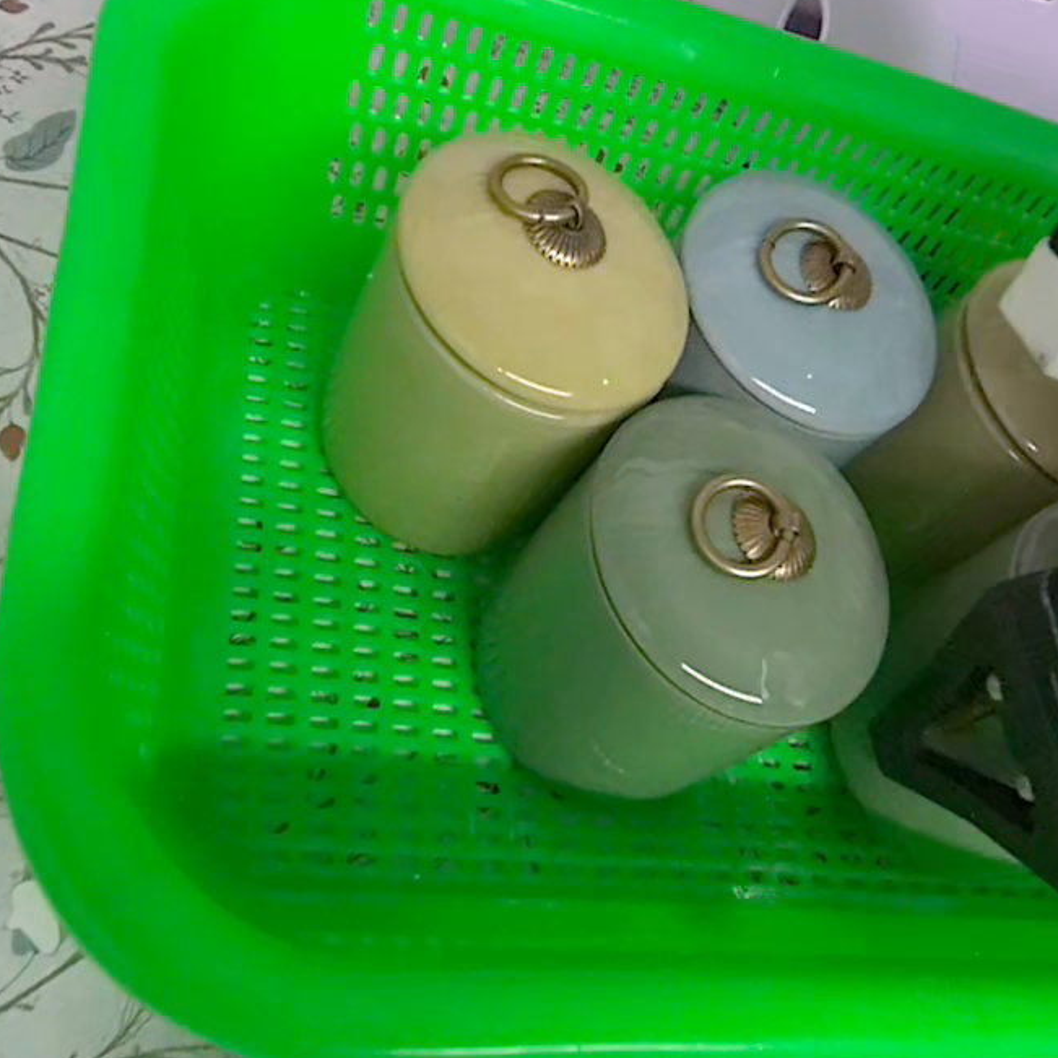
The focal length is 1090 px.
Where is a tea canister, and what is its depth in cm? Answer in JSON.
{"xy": [515, 327], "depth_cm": 25.3}
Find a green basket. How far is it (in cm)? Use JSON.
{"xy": [299, 855], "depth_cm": 27.3}
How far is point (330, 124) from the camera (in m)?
0.321
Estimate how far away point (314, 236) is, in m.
0.346
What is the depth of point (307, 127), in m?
0.320
